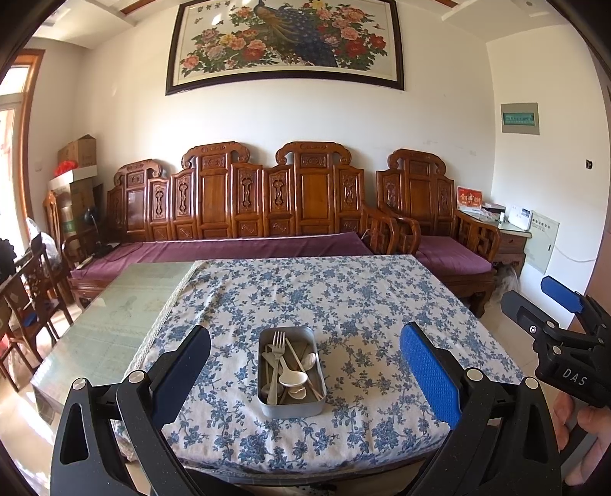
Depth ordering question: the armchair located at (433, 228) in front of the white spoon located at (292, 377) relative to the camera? No.
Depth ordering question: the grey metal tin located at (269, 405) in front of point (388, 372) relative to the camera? Yes.
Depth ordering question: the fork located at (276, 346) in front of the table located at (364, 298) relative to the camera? Yes.
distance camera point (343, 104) About 146.4 cm.
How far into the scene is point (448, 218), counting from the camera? About 165.4 cm.
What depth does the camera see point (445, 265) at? About 114.0 cm.
